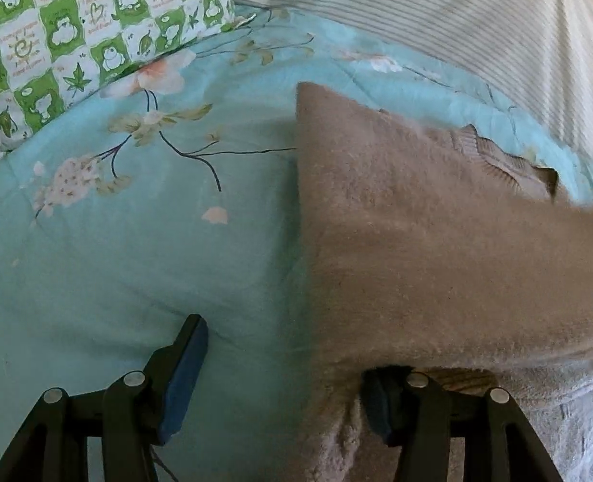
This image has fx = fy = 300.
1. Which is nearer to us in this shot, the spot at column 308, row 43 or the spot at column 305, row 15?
spot at column 308, row 43
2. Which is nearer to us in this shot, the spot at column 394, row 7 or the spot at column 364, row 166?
spot at column 364, row 166
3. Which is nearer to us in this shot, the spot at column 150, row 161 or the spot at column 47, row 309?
spot at column 47, row 309
